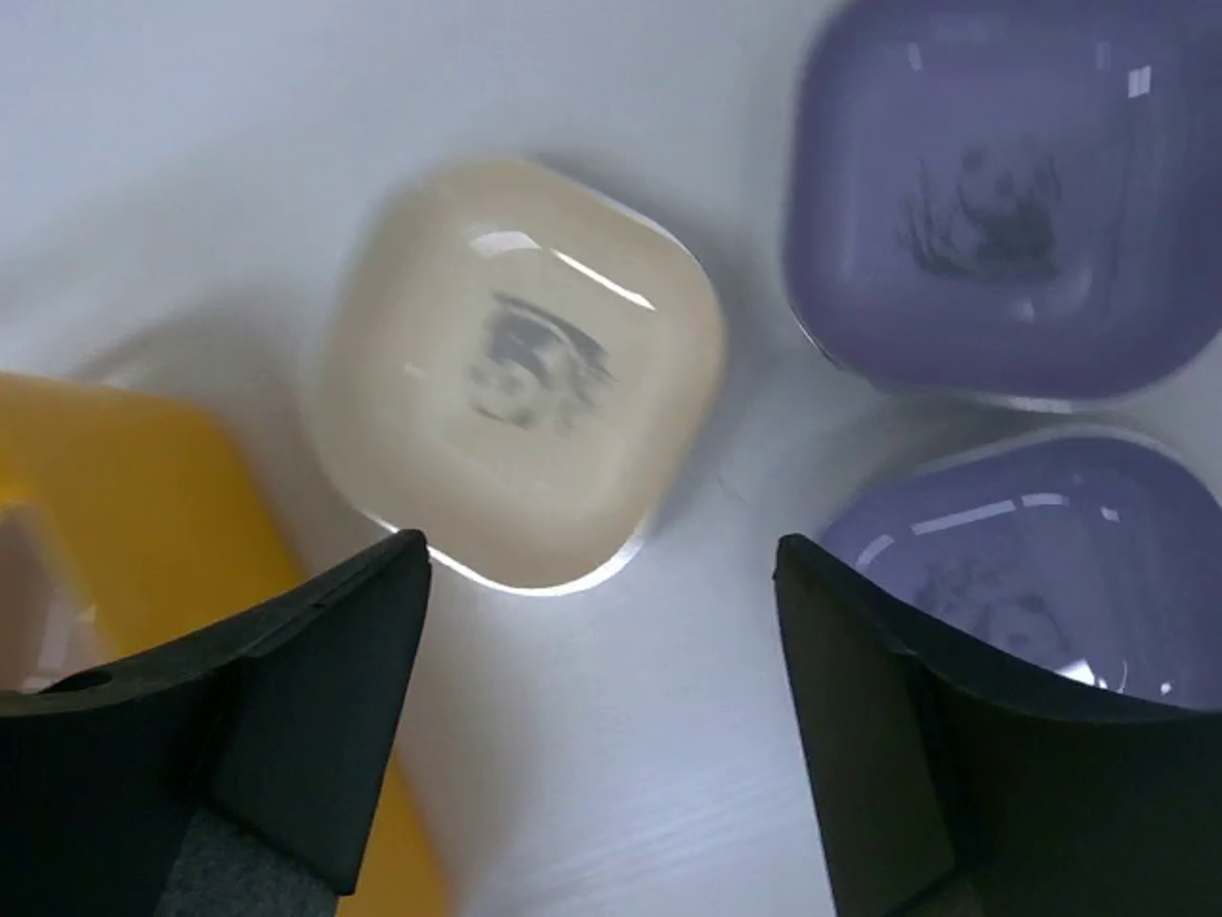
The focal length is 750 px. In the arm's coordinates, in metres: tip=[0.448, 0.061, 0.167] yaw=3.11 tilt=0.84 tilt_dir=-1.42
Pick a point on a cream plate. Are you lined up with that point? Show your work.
Cream plate: at (516, 373)
Going straight down, the gripper lands at: (692, 483)
Error right in the picture ≈ -0.072 m
Error up in the picture ≈ 0.044 m
Picture right, in the arm's axes = (cos(yaw), sin(yaw)) = (cos(3.11), sin(3.11)) = (-1.000, 0.032)
Picture up, in the arm's axes = (-sin(yaw), cos(yaw)) = (-0.032, -1.000)
Move = error right * picture right + error up * picture up = -0.072 * (-1.000, 0.032) + 0.044 * (-0.032, -1.000) = (0.071, -0.046) m
Goal = tip + move = (0.448, 0.061) + (0.071, -0.046) = (0.519, 0.015) m
Distance to move = sqrt(0.071^2 + (-0.046)^2) = 0.085 m
Lined up (within 0.02 m)? 0.085 >= 0.02, so no
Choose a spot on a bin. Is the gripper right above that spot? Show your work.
Bin: at (115, 497)
Going straight down, the gripper lands at: (692, 483)
Error right in the picture ≈ -0.175 m
Error up in the picture ≈ -0.001 m
Picture right, in the arm's axes = (cos(yaw), sin(yaw)) = (cos(3.11), sin(3.11)) = (-1.000, 0.032)
Picture up, in the arm's axes = (-sin(yaw), cos(yaw)) = (-0.032, -1.000)
Move = error right * picture right + error up * picture up = -0.175 * (-1.000, 0.032) + (-0.001) * (-0.032, -1.000) = (0.175, -0.005) m
Goal = tip + move = (0.448, 0.061) + (0.175, -0.005) = (0.623, 0.056) m
Distance to move = sqrt(0.175^2 + (-0.005)^2) = 0.175 m
Lined up (within 0.02 m)? 0.175 >= 0.02, so no
